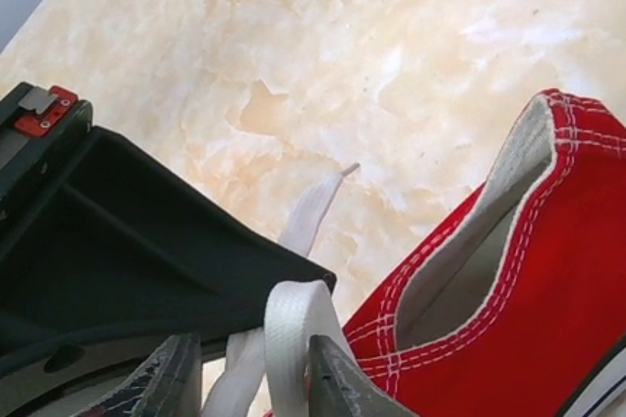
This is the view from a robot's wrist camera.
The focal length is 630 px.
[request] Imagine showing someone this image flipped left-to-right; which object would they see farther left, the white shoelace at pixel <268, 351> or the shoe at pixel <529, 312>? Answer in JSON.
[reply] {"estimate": "the shoe"}
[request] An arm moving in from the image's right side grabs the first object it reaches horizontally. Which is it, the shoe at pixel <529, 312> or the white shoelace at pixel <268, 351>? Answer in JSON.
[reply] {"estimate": "the shoe"}
